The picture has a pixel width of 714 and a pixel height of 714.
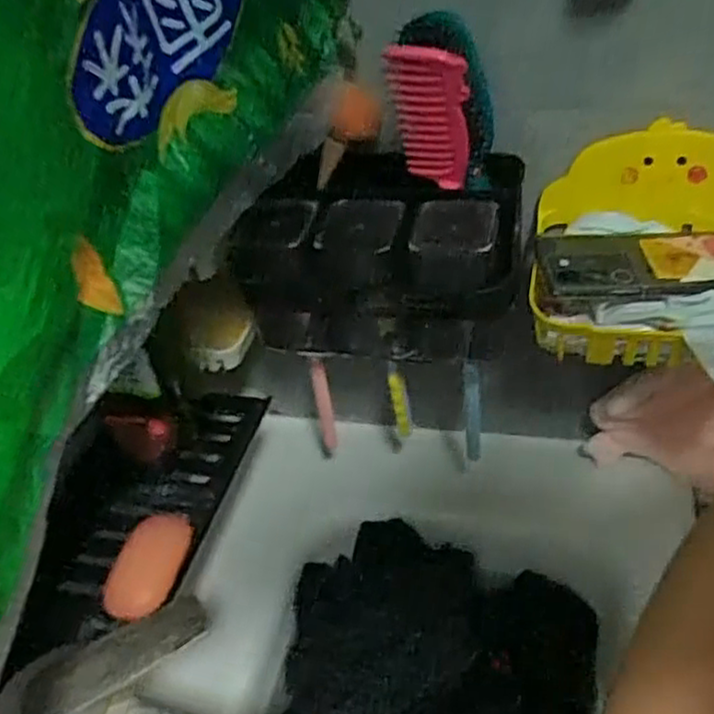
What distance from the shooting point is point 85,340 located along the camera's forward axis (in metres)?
0.366

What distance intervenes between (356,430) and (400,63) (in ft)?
1.441

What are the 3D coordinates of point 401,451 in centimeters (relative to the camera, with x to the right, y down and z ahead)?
(4.9, 10.4, 80.3)

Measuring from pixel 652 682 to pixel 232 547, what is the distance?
437 millimetres

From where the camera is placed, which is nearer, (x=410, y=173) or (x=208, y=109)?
(x=208, y=109)

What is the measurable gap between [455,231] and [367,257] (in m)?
0.069

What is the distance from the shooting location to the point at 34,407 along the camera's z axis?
12.84 inches

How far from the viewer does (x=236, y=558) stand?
72.5cm

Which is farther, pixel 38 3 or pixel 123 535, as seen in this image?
pixel 123 535

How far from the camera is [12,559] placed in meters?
0.300

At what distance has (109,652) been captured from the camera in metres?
0.474

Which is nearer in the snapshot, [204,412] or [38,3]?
[38,3]

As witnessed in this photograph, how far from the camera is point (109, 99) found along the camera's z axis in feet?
1.218

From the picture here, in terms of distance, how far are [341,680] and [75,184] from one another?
0.510 metres

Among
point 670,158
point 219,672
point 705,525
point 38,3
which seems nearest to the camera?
point 38,3

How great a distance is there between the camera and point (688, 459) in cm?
68.0

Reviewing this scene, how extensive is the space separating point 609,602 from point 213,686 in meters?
0.379

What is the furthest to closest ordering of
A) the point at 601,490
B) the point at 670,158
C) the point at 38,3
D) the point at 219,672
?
the point at 601,490
the point at 219,672
the point at 670,158
the point at 38,3

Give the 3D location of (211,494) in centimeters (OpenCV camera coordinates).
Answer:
(-12.1, 11.4, 61.3)

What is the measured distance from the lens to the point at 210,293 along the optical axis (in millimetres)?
603

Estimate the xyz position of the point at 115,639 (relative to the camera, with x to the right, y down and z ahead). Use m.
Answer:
(-0.156, 0.183, 0.481)

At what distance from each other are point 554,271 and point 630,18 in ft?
0.686

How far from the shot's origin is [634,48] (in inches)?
23.48
